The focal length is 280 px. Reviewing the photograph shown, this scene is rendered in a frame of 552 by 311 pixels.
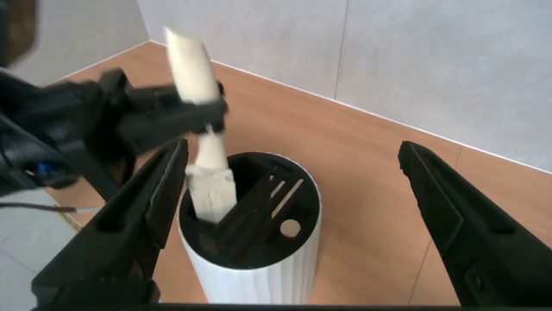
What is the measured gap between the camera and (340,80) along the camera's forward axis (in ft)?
2.249

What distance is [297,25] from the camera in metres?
0.665

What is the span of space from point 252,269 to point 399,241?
0.325 m

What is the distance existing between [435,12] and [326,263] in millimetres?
467

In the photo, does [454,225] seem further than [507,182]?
No

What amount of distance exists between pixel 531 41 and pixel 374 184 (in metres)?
0.335

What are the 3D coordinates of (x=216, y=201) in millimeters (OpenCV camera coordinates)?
(-58, 47, 282)

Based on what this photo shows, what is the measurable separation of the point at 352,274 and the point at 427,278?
0.112 m

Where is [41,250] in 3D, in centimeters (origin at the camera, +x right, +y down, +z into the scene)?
(-84.1, 34.5, 100.9)

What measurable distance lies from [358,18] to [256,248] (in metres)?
0.514

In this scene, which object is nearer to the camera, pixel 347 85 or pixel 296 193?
pixel 296 193

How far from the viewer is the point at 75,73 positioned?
0.907m

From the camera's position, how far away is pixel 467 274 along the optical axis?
3.31 inches

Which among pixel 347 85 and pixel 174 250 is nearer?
pixel 174 250

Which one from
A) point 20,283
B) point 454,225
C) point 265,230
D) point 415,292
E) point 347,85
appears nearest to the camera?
point 454,225

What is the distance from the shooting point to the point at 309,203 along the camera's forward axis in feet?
0.953

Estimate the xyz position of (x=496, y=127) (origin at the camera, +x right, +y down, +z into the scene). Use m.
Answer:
(0.426, -0.053, 0.538)

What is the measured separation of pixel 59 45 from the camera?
848 millimetres

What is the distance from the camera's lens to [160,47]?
1.029m

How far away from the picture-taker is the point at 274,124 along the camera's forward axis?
28.38 inches

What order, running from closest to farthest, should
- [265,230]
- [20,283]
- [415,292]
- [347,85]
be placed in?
1. [265,230]
2. [415,292]
3. [347,85]
4. [20,283]

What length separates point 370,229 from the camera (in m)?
0.492

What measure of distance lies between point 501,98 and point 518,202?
19.3 cm
